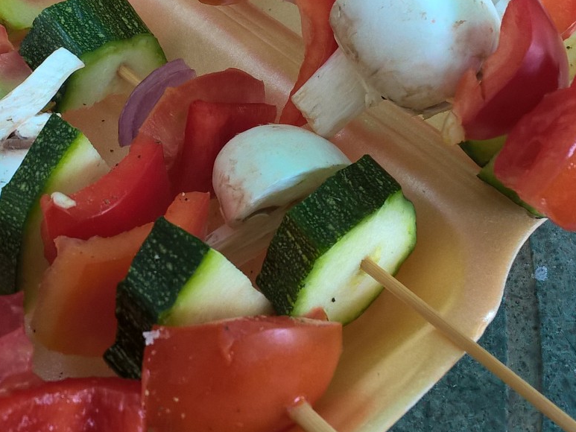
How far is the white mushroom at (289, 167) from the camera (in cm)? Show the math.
Edges: (216, 197), (343, 152)
Physical size ≈ 3.6 cm
Apparent size = √((343 − 216)² + (197 − 152)²) = 135 px
Focal length ≈ 1000 px
Depth = focal length × physical size / apparent size = 1000 × 3.6 / 135 = 26.7 cm
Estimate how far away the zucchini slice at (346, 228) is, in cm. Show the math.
Edges: (399, 184), (277, 312)
Physical size ≈ 4.4 cm
Apparent size = √((399 − 277)² + (312 − 184)²) = 177 px
Depth = focal length × physical size / apparent size = 1000 × 4.4 / 177 = 24.9 cm
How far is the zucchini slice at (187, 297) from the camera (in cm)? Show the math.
Edges: (206, 242), (123, 377)
Physical size ≈ 3.1 cm
Apparent size = √((206 − 123)² + (377 − 242)²) = 158 px
Depth = focal length × physical size / apparent size = 1000 × 3.1 / 158 = 19.6 cm
